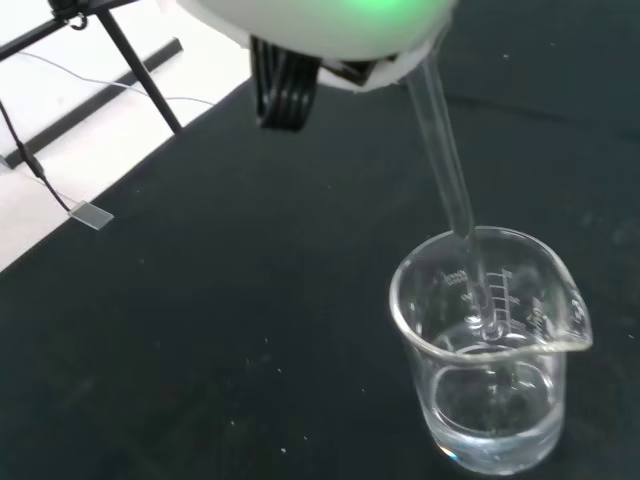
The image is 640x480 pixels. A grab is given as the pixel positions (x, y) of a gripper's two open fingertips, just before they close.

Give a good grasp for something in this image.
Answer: [[378, 339], [606, 321]]

